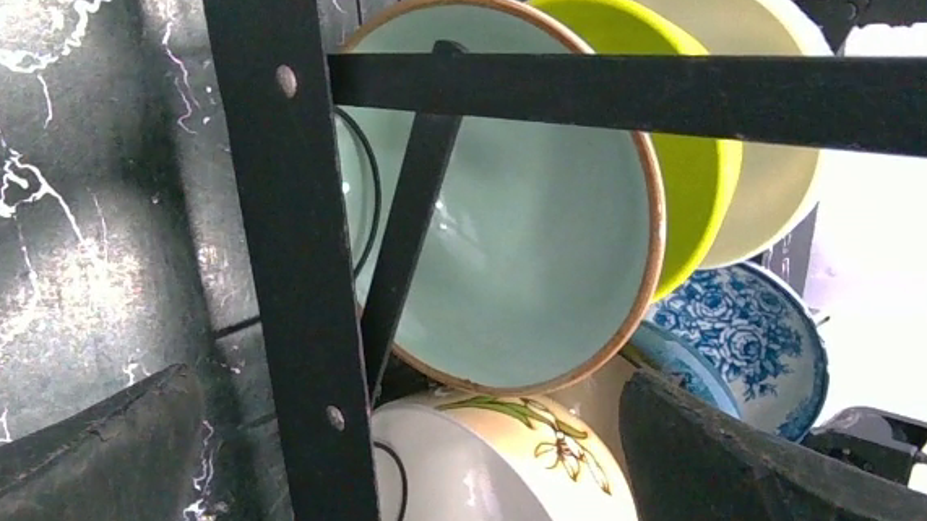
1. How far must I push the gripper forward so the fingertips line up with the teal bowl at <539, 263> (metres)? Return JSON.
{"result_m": 0.061}
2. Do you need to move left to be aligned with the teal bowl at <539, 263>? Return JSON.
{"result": false}
